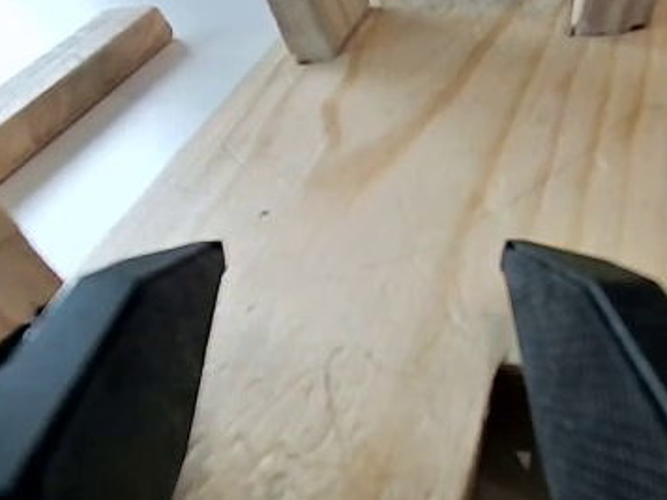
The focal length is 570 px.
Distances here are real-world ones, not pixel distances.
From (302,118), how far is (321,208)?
0.143 feet

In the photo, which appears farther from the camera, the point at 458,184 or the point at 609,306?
the point at 458,184

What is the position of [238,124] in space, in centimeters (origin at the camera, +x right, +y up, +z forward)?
(-3.0, 4.0, 17.9)

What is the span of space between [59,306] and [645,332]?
0.226ft

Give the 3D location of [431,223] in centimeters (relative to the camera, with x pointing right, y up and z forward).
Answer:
(2.2, 0.6, 12.5)

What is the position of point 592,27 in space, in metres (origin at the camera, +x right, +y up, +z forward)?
(0.073, 0.063, 0.158)

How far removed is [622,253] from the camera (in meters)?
0.107

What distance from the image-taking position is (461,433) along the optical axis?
9.1 cm

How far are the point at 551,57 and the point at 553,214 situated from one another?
0.203 ft

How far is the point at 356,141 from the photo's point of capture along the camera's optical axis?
155mm

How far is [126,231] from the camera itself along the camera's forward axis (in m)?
0.158

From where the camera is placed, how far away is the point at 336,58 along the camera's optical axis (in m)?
0.192

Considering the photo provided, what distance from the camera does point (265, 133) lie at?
0.171 meters

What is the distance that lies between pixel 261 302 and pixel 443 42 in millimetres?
108

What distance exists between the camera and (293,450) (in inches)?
3.83

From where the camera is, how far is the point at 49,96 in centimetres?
24.7

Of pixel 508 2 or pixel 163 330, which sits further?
pixel 508 2

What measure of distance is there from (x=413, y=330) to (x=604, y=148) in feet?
0.205

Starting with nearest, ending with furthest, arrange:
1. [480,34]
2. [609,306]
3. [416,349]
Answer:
[609,306] < [416,349] < [480,34]

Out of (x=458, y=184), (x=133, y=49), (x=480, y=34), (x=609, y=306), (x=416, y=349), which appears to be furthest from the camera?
(x=133, y=49)

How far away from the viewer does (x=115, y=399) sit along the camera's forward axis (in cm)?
6.4

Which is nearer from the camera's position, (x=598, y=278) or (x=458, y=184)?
(x=598, y=278)
